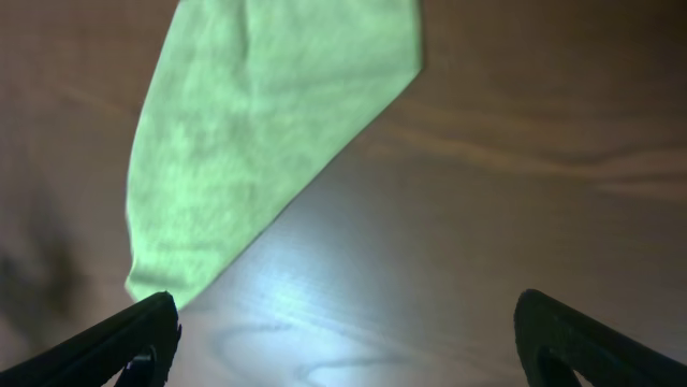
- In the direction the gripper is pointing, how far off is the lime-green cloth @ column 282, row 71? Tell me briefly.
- 260 millimetres ahead.
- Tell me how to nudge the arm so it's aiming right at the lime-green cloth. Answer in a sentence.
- The move is 54 millimetres left and 40 millimetres up.
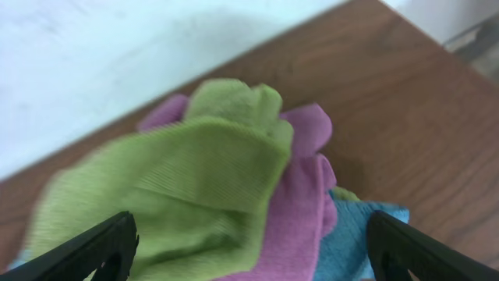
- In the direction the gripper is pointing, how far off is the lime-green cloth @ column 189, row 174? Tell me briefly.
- 60 millimetres ahead.
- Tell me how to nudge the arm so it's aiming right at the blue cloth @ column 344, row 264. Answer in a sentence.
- The move is 73 millimetres right and 94 millimetres down.
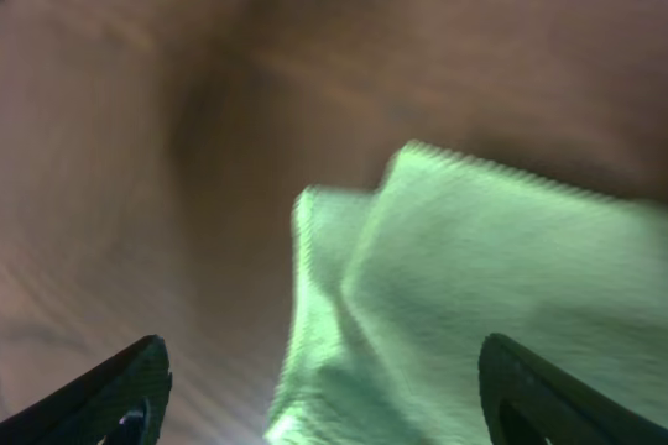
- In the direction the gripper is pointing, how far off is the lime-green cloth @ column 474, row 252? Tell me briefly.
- 81 millimetres ahead.
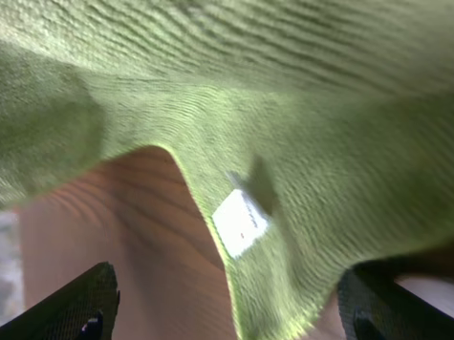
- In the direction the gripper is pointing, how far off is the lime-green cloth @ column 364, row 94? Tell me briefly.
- 15 millimetres ahead.
